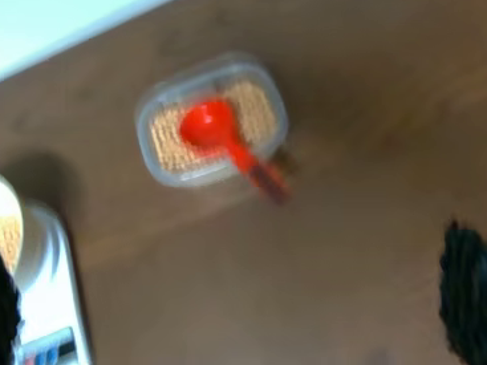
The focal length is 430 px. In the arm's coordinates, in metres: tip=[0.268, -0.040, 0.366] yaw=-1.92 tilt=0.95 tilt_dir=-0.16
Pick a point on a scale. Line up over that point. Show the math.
Scale: pixel (52, 347)
Going straight down, the gripper lands at: (309, 345)
Gap right in the picture ≈ -0.266 m
Gap up in the picture ≈ -0.004 m
Picture right, in the arm's axes = (cos(yaw), sin(yaw)) = (cos(-1.92), sin(-1.92)) = (-0.342, -0.940)
Picture up, in the arm's axes = (-sin(yaw), cos(yaw)) = (0.940, -0.342)
Move = gap right × picture right + gap up × picture up = -0.266 × (-0.342, -0.940) + (-0.004) × (0.940, -0.342) = (0.087, 0.251) m
New position = tip + move = (0.268, -0.040) + (0.087, 0.251) = (0.355, 0.211) m
Length of the move = √(0.087² + 0.251²) = 0.266 m
Lined up before the move (within 0.02 m)? 0.266 ≥ 0.02, so no
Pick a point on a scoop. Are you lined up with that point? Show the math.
Scoop: pixel (208, 130)
Going straight down, the gripper lands at: (309, 345)
Gap right in the picture ≈ -0.087 m
Gap up in the picture ≈ 0.213 m
Picture right, in the arm's axes = (cos(yaw), sin(yaw)) = (cos(-1.92), sin(-1.92)) = (-0.342, -0.940)
Picture up, in the arm's axes = (-sin(yaw), cos(yaw)) = (0.940, -0.342)
Move = gap right × picture right + gap up × picture up = -0.087 × (-0.342, -0.940) + 0.213 × (0.940, -0.342) = (0.230, 0.009) m
New position = tip + move = (0.268, -0.040) + (0.230, 0.009) = (0.498, -0.031) m
Length of the move = √(0.230² + 0.009²) = 0.230 m
Lined up (within 0.02 m)? 0.230 ≥ 0.02, so no
